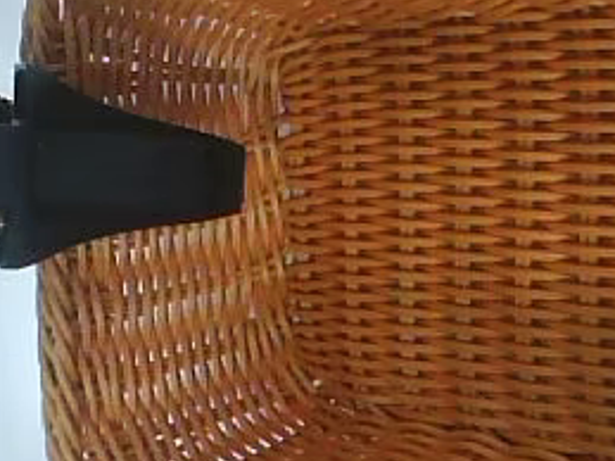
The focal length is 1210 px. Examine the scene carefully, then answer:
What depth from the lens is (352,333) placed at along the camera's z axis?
0.378 meters

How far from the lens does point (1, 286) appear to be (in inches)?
22.01

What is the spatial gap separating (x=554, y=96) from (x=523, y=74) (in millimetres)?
11

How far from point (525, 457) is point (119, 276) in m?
0.129

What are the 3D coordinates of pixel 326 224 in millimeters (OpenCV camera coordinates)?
(7, -2, 380)

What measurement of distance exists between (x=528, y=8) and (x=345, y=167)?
83mm

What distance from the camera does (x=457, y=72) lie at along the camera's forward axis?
0.339 m

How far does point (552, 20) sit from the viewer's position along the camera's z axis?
1.028 ft

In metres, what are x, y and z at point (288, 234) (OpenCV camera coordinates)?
(-0.006, 0.001, 0.394)

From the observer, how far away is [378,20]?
354mm

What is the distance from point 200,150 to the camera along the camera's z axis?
0.325m

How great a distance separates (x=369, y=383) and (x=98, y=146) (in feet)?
0.393

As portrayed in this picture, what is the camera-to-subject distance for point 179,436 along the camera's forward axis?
37.3 cm

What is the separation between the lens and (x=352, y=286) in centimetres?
37.5

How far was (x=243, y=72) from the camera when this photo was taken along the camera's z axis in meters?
0.384

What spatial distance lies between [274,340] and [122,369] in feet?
0.187

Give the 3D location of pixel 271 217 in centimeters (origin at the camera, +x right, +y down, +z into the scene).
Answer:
(-1.1, -0.4, 39.3)
